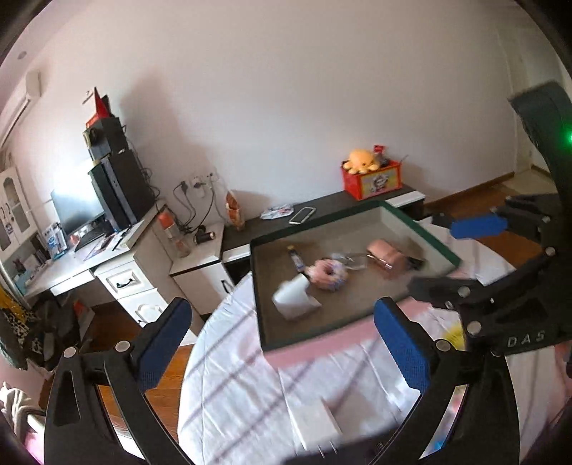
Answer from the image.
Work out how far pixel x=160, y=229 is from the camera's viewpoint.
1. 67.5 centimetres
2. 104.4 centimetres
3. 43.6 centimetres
2
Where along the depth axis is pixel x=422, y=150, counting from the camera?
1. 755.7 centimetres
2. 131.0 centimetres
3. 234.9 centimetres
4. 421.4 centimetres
2
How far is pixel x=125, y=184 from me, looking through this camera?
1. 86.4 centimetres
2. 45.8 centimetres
1
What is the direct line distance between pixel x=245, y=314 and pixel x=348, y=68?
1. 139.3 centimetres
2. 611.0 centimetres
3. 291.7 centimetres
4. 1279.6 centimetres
1
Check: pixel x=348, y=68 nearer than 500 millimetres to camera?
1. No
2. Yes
1
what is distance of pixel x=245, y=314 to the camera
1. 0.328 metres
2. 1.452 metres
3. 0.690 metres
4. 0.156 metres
1
